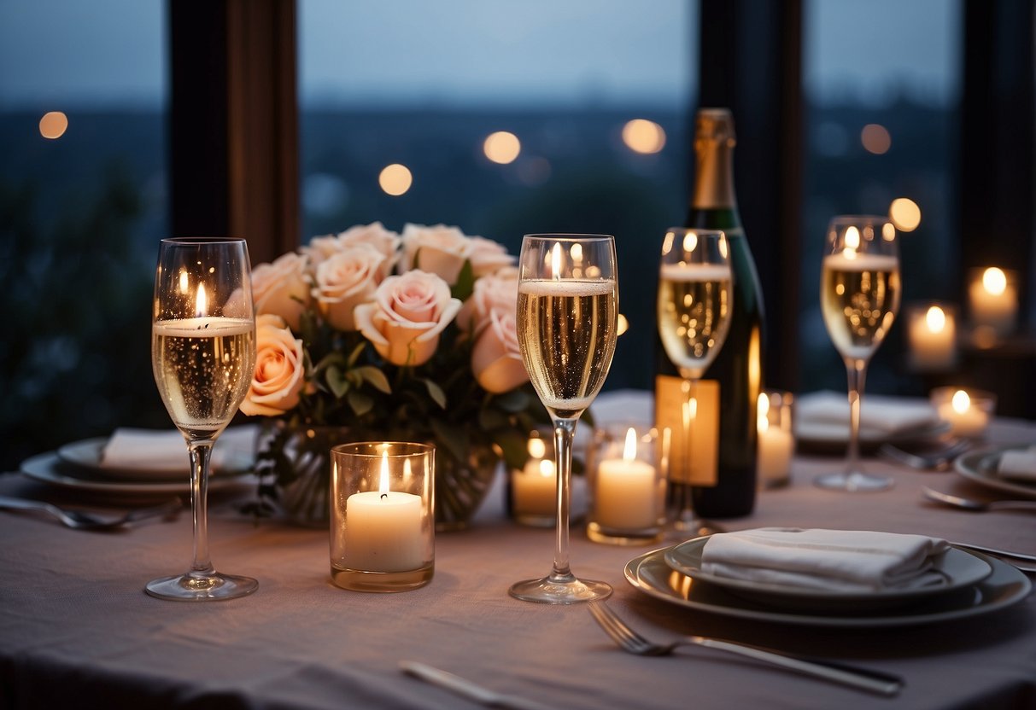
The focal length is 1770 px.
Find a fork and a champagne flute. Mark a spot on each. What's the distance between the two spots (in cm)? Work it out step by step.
Fork: at (749, 651), depth: about 100.4 cm
Champagne flute: at (564, 368), depth: about 113.4 cm
Gap across the image: about 18.9 cm
Depth gap = 113.4 - 100.4 = 13.0 cm
Distance = sqrt(gap across the image^2 + depth gap^2) = sqrt(18.9^2 + 13.0^2) = 22.9 cm
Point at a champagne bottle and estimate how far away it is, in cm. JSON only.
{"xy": [740, 335], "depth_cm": 142.0}
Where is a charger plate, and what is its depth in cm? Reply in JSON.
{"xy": [898, 616], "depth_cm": 104.8}
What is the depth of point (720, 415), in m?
1.392
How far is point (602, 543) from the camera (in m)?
1.303
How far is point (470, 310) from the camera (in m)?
1.323
